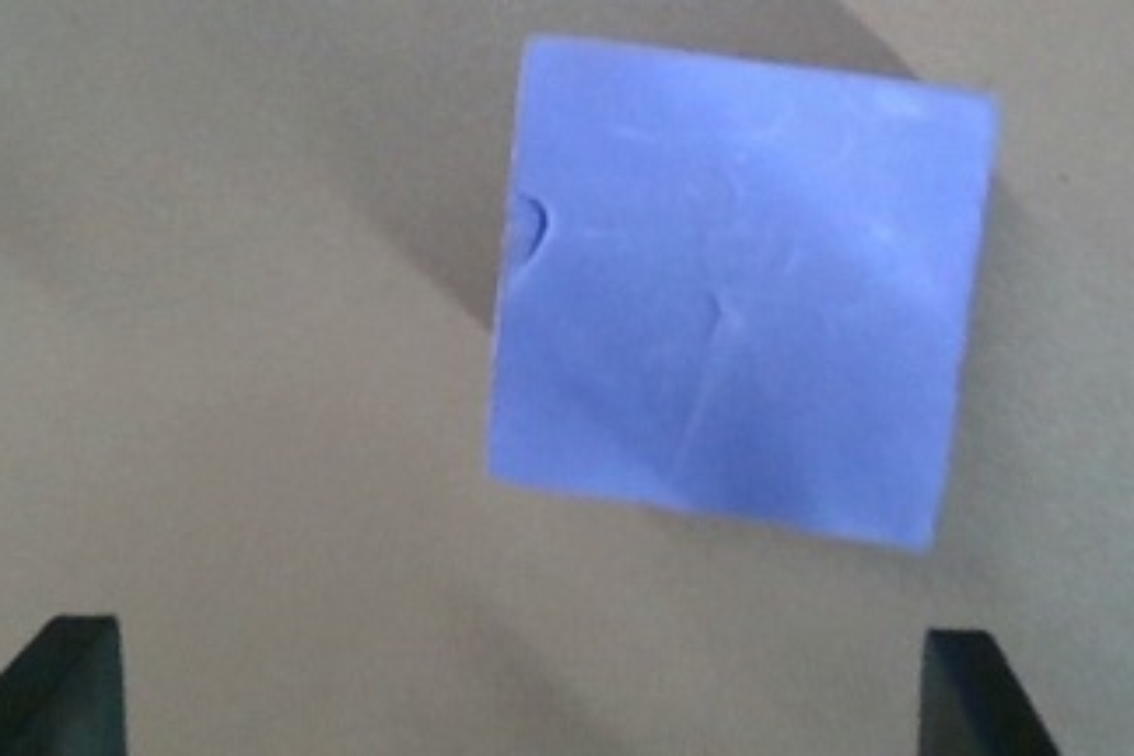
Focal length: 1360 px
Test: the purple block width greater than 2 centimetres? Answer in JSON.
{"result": true}
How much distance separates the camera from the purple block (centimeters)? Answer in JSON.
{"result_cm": 17.5}
